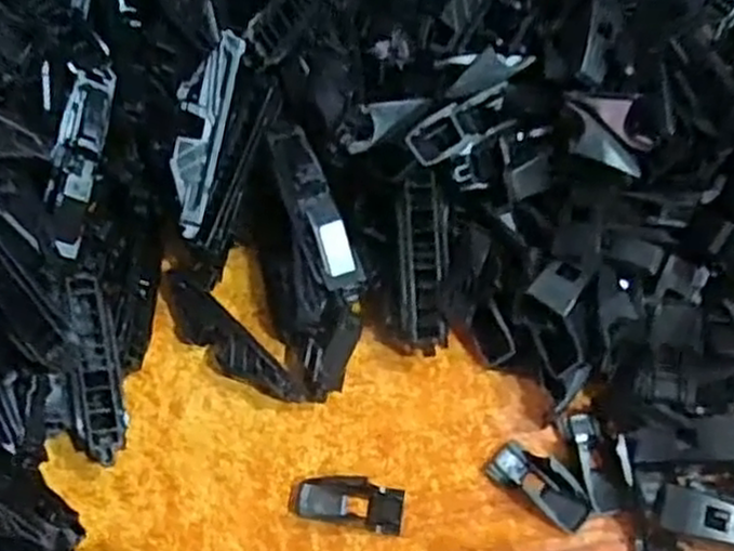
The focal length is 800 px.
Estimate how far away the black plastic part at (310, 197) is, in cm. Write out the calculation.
Endpoints: (278, 123), (348, 294)
Actual span ≈ 7.5 cm
Span in pixels = √((348 - 278)² + (294 - 123)²) = 185 px
Depth = focal length × actual span / span in pixels = 800 × 7.5 / 185 = 32.4 cm
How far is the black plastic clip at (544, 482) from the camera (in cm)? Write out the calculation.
Endpoints: (496, 451), (589, 517)
Actual span ≈ 4.5 cm
Span in pixels = √((589 - 496)² + (517 - 451)²) = 114 px
Depth = focal length × actual span / span in pixels = 800 × 4.5 / 114 = 31.6 cm
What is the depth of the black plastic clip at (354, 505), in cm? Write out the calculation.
Endpoints: (292, 491), (403, 511)
Actual span ≈ 4.5 cm
Span in pixels = √((403 - 292)² + (511 - 491)²) = 113 px
Depth = focal length × actual span / span in pixels = 800 × 4.5 / 113 = 31.9 cm
